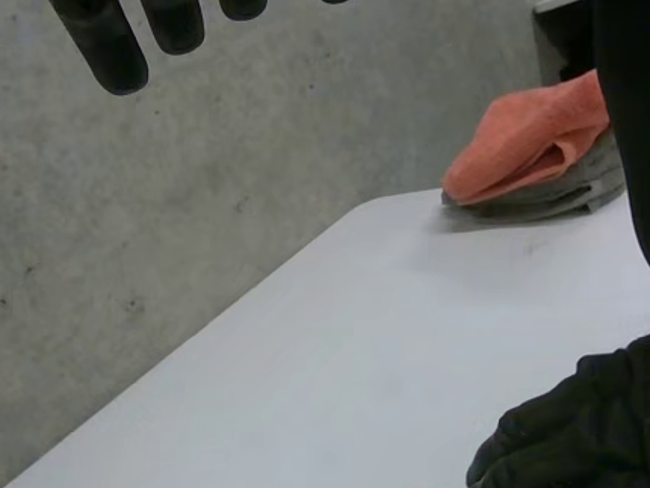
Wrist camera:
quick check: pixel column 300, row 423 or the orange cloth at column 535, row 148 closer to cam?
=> pixel column 300, row 423
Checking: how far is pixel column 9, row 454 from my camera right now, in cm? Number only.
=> 59.3
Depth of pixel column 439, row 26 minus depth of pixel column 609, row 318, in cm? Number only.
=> 80.6
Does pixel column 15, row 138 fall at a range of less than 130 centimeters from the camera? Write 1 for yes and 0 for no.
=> 1
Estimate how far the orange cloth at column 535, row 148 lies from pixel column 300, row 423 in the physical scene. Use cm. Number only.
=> 34.3
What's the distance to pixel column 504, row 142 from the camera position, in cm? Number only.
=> 59.8
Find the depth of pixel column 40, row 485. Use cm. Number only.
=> 55.5
